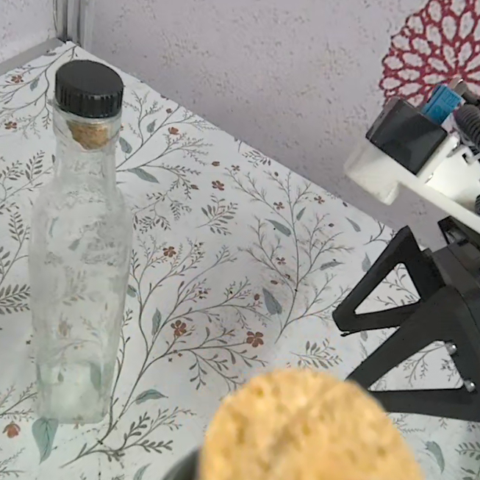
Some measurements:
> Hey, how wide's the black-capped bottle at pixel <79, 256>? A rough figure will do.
50 mm.
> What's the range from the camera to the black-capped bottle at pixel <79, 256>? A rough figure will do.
255 mm.
